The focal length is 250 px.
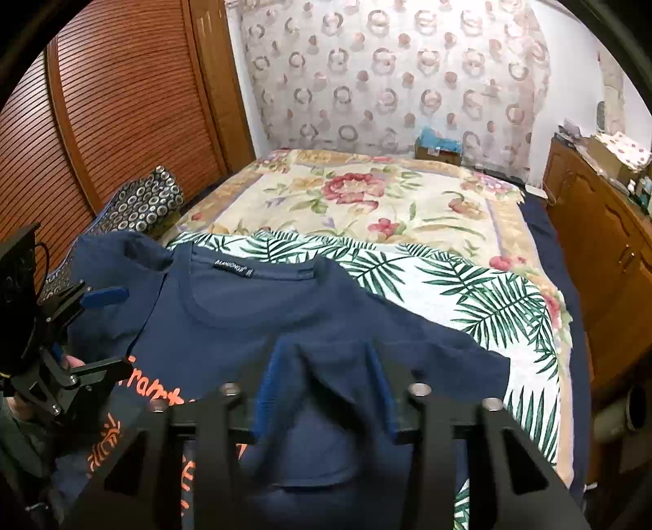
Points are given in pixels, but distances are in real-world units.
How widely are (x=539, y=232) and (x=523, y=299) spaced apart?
0.783m

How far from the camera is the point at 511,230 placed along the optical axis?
0.694 metres

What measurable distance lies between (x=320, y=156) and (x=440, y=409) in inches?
50.77

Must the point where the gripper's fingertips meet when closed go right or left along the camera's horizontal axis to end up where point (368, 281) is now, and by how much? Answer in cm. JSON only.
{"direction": "right", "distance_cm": 4.0}

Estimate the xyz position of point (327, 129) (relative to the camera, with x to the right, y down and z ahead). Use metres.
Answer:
(0.010, -1.138, 1.706)

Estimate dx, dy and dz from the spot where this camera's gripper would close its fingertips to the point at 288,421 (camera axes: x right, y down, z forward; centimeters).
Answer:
(-2.7, 6.1, 2.5)

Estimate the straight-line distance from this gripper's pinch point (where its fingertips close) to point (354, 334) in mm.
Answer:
73

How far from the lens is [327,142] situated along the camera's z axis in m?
1.789

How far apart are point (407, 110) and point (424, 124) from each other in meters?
0.152

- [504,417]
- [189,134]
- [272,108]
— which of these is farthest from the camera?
[272,108]

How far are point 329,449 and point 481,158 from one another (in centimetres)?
189.1

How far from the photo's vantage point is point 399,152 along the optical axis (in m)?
1.640

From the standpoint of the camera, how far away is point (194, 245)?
0.305 m

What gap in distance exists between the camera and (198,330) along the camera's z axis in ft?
0.724

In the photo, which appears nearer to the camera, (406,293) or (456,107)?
(406,293)

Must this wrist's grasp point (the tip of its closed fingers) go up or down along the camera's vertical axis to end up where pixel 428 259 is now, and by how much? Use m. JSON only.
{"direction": "up", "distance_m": 0.057}

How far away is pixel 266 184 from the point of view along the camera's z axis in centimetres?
100.3

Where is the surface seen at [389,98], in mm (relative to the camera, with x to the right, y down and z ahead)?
(432, -1230, 1381)

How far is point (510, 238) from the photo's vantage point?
668mm

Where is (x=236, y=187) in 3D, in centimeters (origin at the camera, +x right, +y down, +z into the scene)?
(-38.0, -38.7, 98.0)

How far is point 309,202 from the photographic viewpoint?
2.920 ft

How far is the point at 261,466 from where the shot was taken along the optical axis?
131 millimetres

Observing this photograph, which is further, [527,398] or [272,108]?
[272,108]

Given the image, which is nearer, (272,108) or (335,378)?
(335,378)

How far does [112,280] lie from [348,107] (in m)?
1.834

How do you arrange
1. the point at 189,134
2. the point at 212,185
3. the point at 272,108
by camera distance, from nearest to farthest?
the point at 189,134 → the point at 212,185 → the point at 272,108

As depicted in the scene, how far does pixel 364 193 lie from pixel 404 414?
913mm
